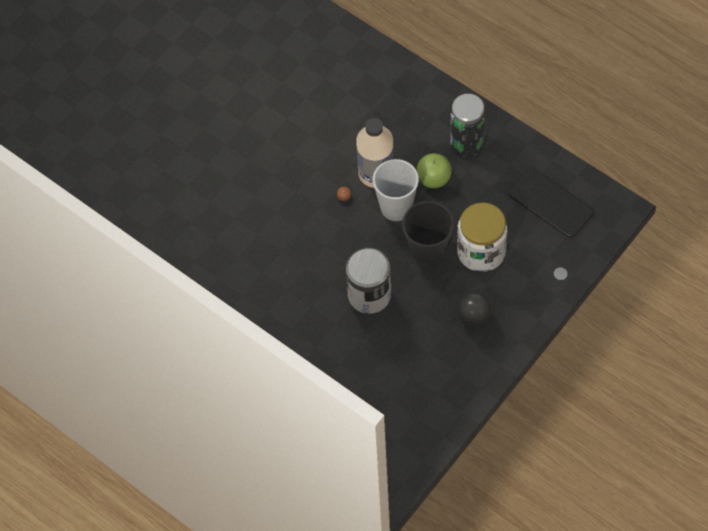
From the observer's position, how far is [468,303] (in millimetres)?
3391

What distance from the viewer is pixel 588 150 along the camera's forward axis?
4.438m

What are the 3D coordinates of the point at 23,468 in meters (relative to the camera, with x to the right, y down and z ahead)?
(-0.683, 0.419, 4.137)

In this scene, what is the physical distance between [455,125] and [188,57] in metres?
0.541

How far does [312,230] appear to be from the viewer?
352.7 cm

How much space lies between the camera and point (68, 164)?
360.5cm

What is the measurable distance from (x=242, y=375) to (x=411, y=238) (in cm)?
60.5

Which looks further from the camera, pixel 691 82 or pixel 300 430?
pixel 691 82

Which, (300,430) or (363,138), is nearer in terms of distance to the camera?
(300,430)

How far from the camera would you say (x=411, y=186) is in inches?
137.95

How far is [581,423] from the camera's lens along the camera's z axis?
4.143 m

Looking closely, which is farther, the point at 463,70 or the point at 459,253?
the point at 463,70

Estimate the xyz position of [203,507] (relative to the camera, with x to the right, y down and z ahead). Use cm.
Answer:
(-28.7, 46.4, 383.9)

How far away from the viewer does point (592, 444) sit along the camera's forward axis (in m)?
4.120

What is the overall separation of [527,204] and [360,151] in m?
0.311

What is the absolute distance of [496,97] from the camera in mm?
4509

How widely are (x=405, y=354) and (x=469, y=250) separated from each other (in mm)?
208
